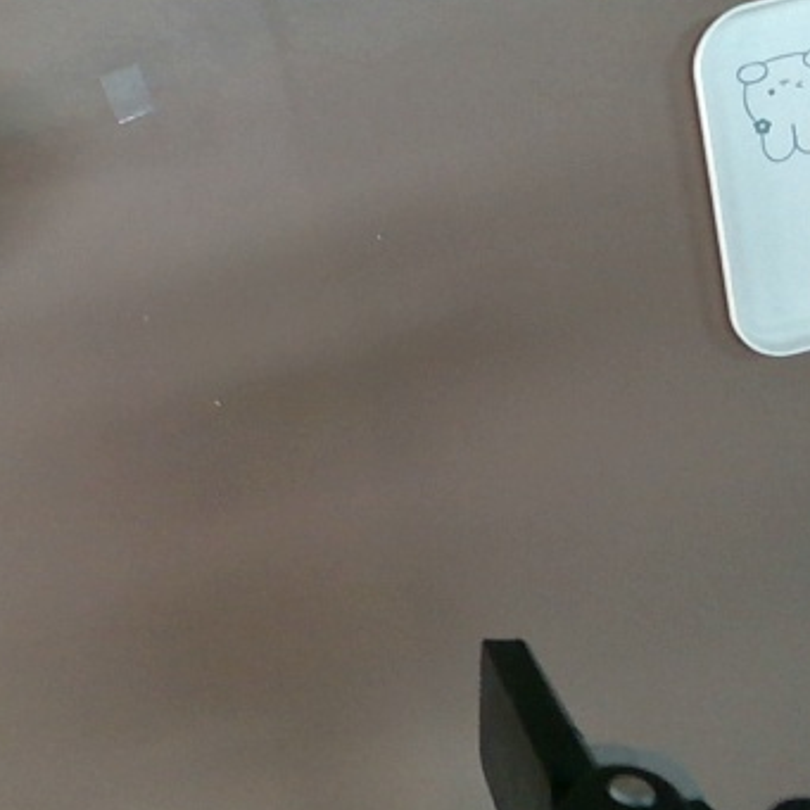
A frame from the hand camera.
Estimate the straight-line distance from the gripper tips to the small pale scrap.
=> 44.1 centimeters.
